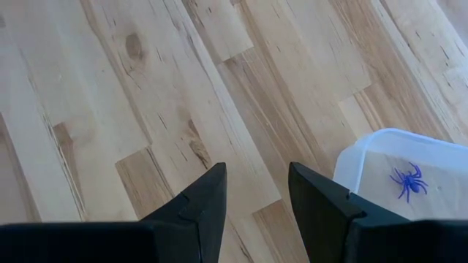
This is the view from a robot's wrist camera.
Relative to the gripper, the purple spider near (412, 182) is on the right.
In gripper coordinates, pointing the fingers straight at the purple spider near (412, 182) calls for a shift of 14.6 cm right and 6.3 cm down.
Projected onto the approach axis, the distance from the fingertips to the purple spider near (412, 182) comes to 8.8 cm.
